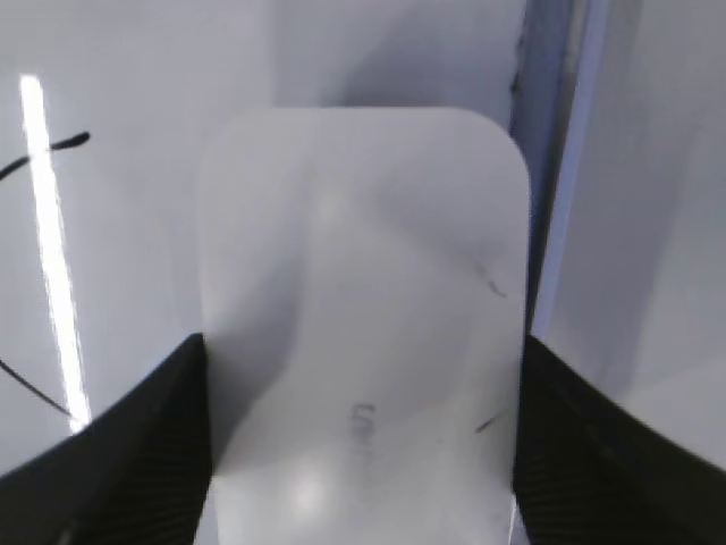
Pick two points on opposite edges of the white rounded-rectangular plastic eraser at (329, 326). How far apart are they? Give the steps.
True span ≈ 5.9 cm
Endpoints: (203, 326), (523, 326)
Span in the image = 523 − 203 = 320 px
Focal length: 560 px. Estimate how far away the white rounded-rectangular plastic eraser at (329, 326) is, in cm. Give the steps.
Distance = focal length × true span / span in the image = 560 × 5.9 / 320 = 10.3 cm
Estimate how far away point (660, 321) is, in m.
0.157
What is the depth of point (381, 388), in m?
0.104
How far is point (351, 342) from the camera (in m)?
0.103
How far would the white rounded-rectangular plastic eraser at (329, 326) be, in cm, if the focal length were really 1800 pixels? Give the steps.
Distance = focal length × true span / span in the image = 1800 × 5.9 / 320 = 33.2 cm
